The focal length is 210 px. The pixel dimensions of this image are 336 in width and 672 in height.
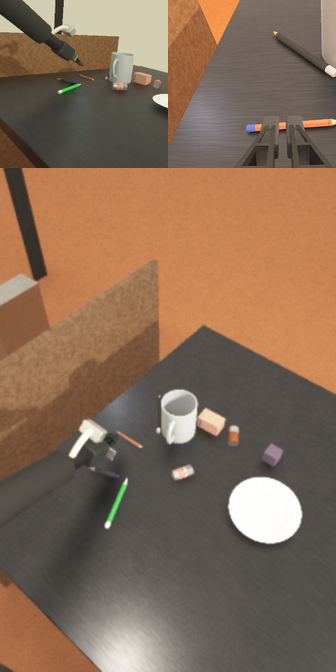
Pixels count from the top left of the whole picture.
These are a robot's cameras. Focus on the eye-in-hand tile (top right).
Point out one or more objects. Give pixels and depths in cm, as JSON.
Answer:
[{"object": "pen", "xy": [307, 54], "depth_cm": 26.2}, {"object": "pencil", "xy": [306, 123], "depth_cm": 19.6}]

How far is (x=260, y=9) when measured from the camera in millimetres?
401

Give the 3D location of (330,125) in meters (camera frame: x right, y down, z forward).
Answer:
(0.075, 0.040, 0.191)

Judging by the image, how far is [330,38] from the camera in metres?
0.219

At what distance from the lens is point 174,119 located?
57.0cm

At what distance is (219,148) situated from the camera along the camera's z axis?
212 millimetres

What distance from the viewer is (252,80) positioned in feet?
0.874

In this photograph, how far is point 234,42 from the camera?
1.107ft

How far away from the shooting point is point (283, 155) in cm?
18.8

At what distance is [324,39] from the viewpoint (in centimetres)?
23.4
